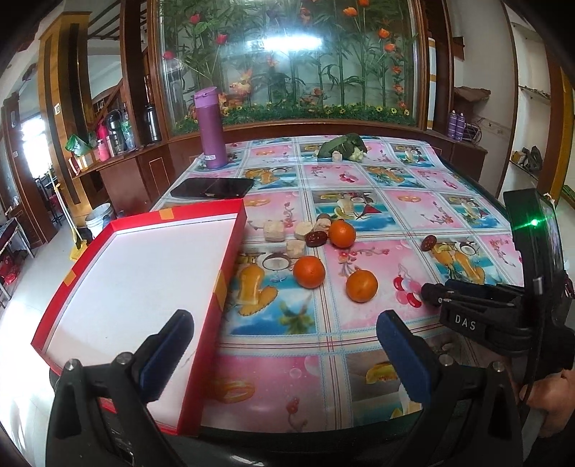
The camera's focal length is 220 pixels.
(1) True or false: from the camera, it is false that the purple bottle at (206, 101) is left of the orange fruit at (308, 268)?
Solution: false
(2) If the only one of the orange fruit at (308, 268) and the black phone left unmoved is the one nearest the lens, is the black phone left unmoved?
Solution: no
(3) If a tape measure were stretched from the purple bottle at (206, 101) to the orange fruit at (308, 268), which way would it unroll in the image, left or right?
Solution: right
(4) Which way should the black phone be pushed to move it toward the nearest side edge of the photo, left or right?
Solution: left
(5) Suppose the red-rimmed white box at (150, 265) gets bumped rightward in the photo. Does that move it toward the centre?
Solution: yes
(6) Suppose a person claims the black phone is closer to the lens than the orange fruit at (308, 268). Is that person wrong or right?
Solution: wrong
